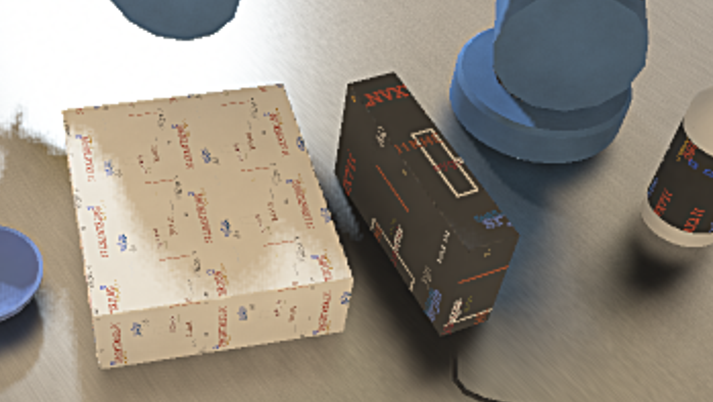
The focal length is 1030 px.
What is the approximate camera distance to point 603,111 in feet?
2.748

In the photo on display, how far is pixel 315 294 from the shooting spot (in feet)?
2.175

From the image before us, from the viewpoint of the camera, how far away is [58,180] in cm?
76.7

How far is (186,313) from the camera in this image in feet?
2.096

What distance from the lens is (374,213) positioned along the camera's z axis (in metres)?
0.756

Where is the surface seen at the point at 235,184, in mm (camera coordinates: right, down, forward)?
(-83, -11, 705)

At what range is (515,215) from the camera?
79.9 centimetres

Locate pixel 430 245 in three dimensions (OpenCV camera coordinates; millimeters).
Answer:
(48, 30, 690)

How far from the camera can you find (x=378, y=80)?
74.5cm

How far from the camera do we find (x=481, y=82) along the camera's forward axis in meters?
0.845

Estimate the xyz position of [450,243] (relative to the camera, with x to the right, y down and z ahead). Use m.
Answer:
(0.059, 0.028, 0.664)

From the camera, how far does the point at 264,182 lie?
27.92 inches
